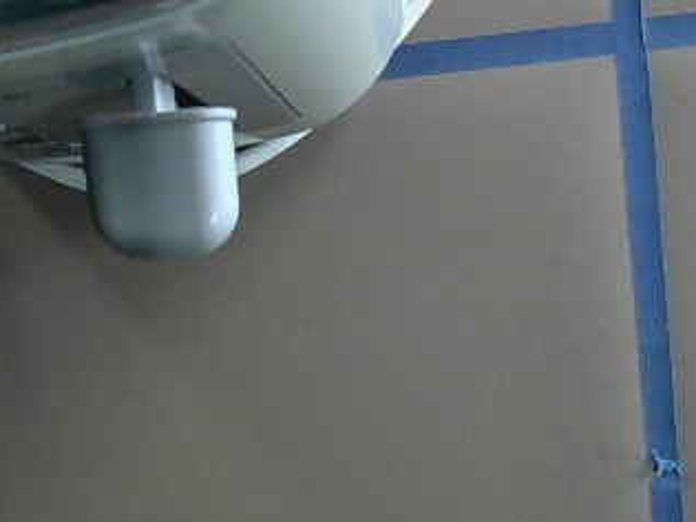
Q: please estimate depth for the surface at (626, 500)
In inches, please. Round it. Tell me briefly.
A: The camera is separated from the surface at (626, 500) by 12 in.
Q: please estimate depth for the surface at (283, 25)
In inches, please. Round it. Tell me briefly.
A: The camera is separated from the surface at (283, 25) by 7 in.
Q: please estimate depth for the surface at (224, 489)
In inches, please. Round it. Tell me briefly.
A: The camera is separated from the surface at (224, 489) by 13 in.
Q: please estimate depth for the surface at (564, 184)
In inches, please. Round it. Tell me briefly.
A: The camera is separated from the surface at (564, 184) by 13 in.
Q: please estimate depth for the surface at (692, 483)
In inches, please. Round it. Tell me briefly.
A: The camera is separated from the surface at (692, 483) by 12 in.
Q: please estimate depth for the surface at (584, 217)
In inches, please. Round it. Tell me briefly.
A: The camera is separated from the surface at (584, 217) by 13 in.
